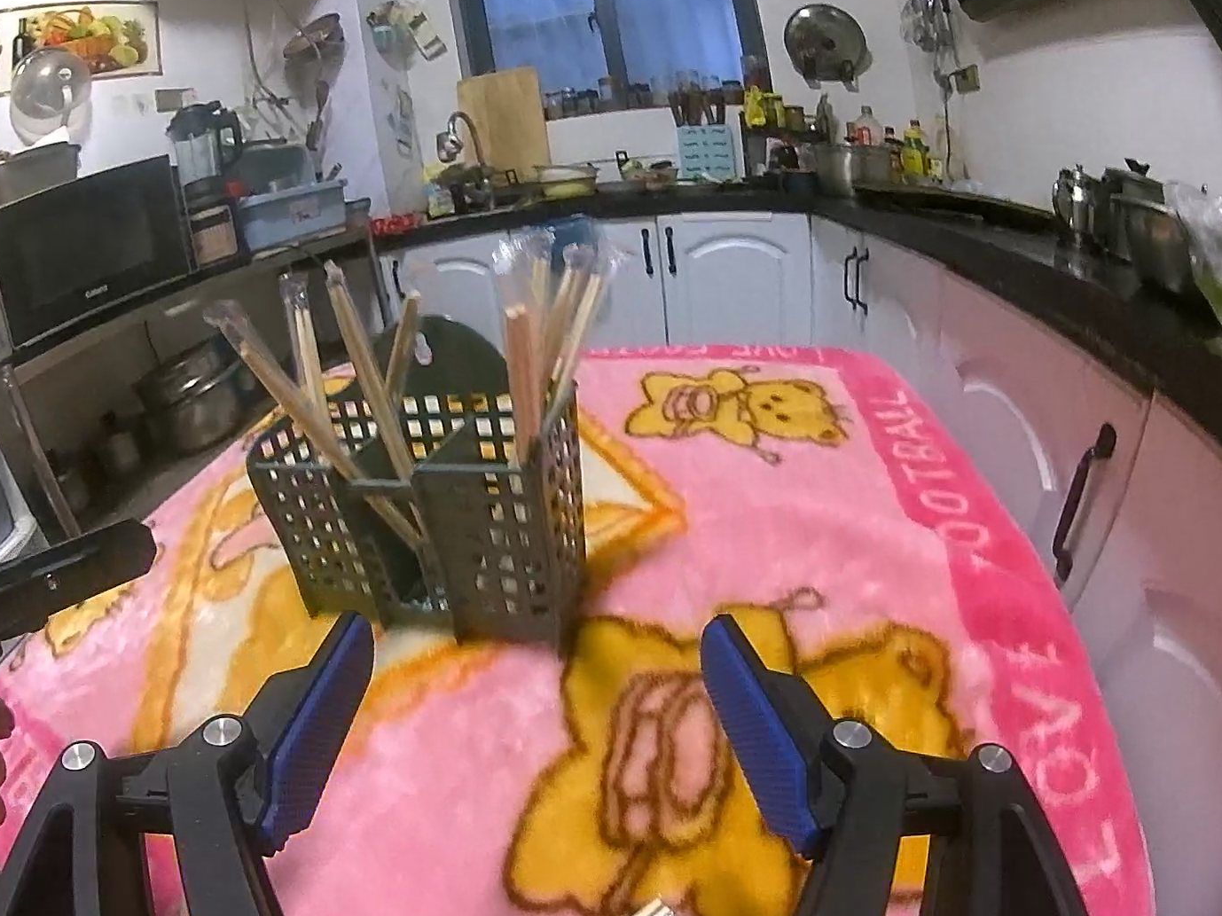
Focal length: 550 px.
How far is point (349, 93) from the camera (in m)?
1.494
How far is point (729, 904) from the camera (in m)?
0.147
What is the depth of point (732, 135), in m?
1.493
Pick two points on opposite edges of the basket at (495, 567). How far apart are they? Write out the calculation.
True span ~ 14.7 cm
Opposite edges: (400, 624), (434, 371)
Span in pixels = sqrt((434 - 400)**2 + (624 - 371)**2) = 255 px
